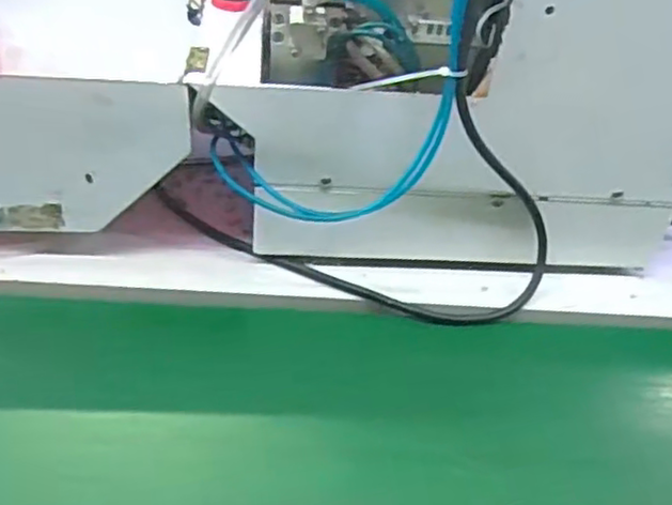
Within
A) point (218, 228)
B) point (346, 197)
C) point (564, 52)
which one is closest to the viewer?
point (564, 52)

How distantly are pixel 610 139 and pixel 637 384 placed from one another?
17.9cm

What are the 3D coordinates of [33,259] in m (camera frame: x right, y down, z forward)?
(-0.231, 0.005, 0.544)

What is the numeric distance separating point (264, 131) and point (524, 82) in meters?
0.178

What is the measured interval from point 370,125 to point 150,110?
0.148 metres

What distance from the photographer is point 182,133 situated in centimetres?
48.3

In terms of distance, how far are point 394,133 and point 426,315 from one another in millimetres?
143

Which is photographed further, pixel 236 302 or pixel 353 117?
pixel 236 302

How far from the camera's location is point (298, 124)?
1.596 ft

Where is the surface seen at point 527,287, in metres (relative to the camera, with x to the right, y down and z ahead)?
(0.148, 0.026, 0.551)

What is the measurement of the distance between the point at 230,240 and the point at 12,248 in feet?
0.547

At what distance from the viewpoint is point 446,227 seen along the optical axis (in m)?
0.550

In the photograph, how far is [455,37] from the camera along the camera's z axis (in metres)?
0.424

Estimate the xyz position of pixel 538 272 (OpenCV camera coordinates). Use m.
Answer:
(0.157, 0.015, 0.552)

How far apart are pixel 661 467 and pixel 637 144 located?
0.730ft

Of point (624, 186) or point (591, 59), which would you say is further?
point (624, 186)

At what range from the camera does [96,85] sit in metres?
0.457

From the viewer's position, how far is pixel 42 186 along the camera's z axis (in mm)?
502

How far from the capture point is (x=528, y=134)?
0.497m

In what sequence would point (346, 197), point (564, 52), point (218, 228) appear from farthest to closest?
point (218, 228) > point (346, 197) > point (564, 52)

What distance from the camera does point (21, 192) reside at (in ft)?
1.641

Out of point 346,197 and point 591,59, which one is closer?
point 591,59

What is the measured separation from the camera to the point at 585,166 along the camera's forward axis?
0.519m
